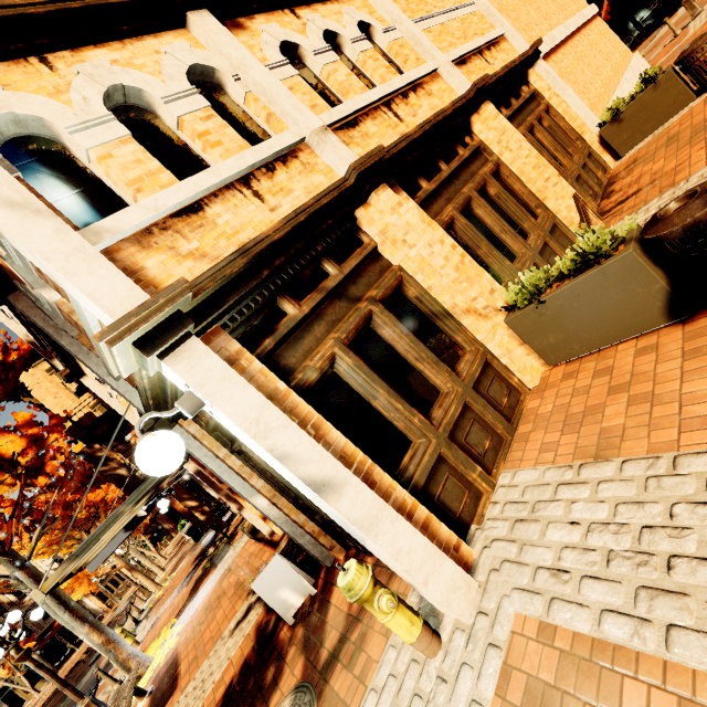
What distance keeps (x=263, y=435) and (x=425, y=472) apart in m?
1.68

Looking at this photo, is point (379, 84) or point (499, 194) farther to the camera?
point (499, 194)

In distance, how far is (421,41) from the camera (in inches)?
243

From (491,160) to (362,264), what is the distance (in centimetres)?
401

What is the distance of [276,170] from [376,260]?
58.1 inches

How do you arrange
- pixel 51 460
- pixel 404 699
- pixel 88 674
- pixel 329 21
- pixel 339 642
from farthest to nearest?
pixel 88 674
pixel 51 460
pixel 329 21
pixel 339 642
pixel 404 699

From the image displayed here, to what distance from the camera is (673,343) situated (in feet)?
10.5

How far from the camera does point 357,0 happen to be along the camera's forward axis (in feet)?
19.9

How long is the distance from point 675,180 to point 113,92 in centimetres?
758

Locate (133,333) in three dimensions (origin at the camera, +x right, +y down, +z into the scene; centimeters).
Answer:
(-147, -14, 235)

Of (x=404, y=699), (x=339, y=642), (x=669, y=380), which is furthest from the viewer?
(x=339, y=642)

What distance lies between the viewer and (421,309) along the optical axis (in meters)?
4.42

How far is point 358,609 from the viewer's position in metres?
4.01

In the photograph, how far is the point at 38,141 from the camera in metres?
3.06

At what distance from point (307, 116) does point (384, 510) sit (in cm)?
434

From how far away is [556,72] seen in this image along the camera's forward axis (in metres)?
9.35

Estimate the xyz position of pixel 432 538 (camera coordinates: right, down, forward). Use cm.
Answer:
(69, 162, 309)

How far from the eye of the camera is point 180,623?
32.1 feet

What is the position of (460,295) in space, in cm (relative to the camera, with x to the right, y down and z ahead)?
(133, -72, 441)

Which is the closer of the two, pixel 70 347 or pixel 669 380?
pixel 669 380

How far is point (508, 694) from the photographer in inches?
86.8

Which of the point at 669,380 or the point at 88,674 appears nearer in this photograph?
the point at 669,380

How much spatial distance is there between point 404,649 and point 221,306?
3.34 m
